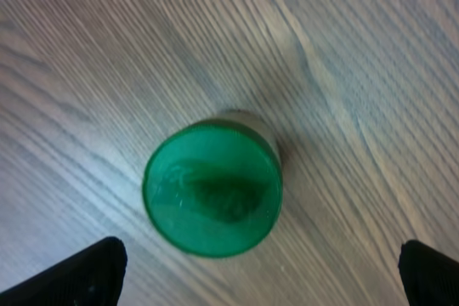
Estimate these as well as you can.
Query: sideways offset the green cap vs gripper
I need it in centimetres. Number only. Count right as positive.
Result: -2.5
